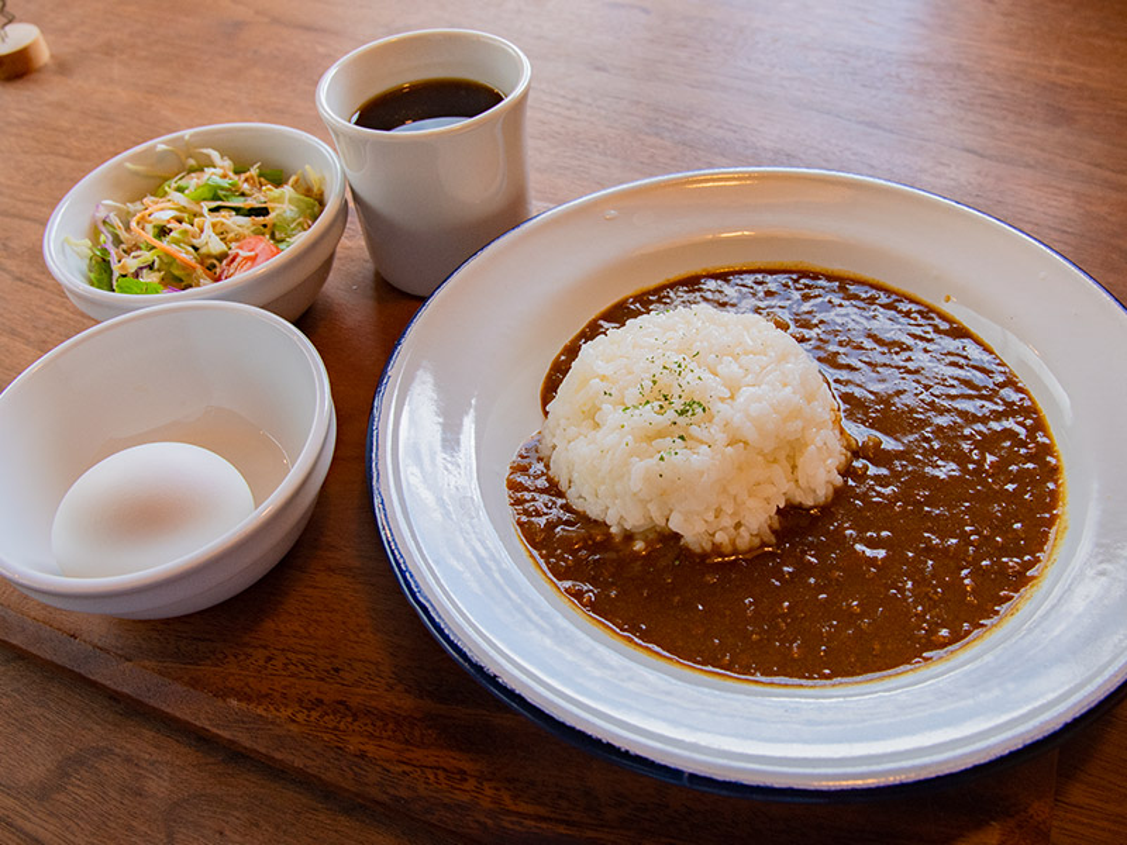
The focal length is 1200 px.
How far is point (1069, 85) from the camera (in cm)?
49.5
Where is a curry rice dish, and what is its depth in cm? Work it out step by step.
Position in the image: (816, 555)
Edges: (520, 526), (1057, 466)
Size in the image = sqrt((1057 - 520)^2 + (526 - 466)^2) = 540 px
True size ≈ 15.7 cm
Depth = focal length * true size / size in the image = 1200 * 15.7 / 540 = 34.9 cm
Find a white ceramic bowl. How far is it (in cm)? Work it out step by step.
Position in the image: (140, 179)
Edges: (44, 235), (345, 207)
Size in the image = sqrt((345 - 44)^2 + (235 - 207)^2) = 302 px
True size ≈ 10.4 cm
Depth = focal length * true size / size in the image = 1200 * 10.4 / 302 = 41.3 cm
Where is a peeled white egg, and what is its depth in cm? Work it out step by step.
Position in the image: (147, 509)
Edges: (51, 541), (243, 478)
Size in the image = sqrt((243 - 51)^2 + (541 - 478)^2) = 202 px
True size ≈ 5.6 cm
Depth = focal length * true size / size in the image = 1200 * 5.6 / 202 = 33.3 cm
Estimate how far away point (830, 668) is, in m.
0.318
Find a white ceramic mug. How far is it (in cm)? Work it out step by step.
Position in the image: (430, 165)
Edges: (430, 30), (430, 292)
Size in the image = 292 - 30 = 262 px
True size ≈ 8.9 cm
Depth = focal length * true size / size in the image = 1200 * 8.9 / 262 = 40.8 cm
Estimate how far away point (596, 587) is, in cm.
33.9
